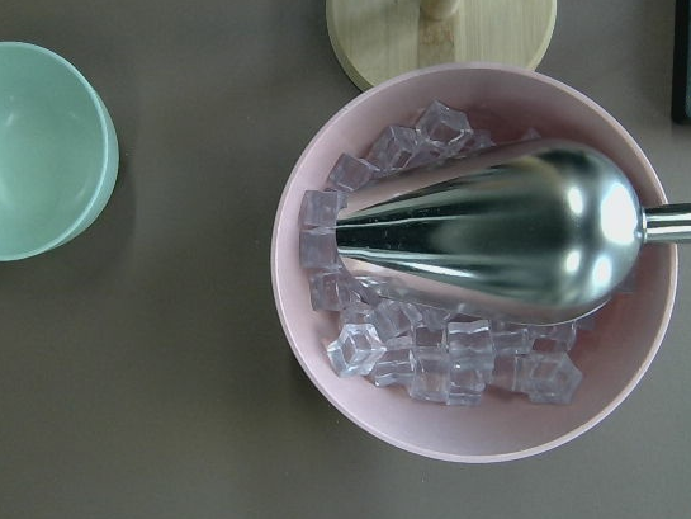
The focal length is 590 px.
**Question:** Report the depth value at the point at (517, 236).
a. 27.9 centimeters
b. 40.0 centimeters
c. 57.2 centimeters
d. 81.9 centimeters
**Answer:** a

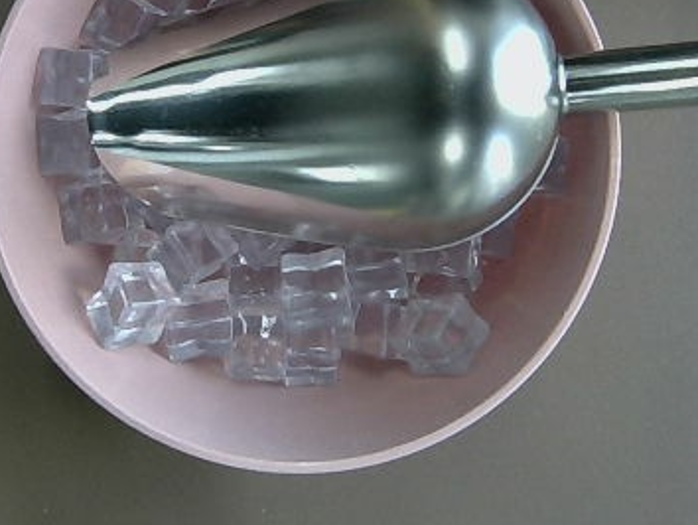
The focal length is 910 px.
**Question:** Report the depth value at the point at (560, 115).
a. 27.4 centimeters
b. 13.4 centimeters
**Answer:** a

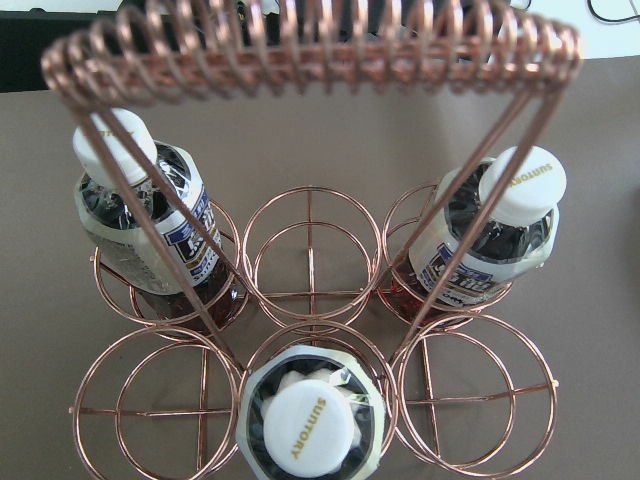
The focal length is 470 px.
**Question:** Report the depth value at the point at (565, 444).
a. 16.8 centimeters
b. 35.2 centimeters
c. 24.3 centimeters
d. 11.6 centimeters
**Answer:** b

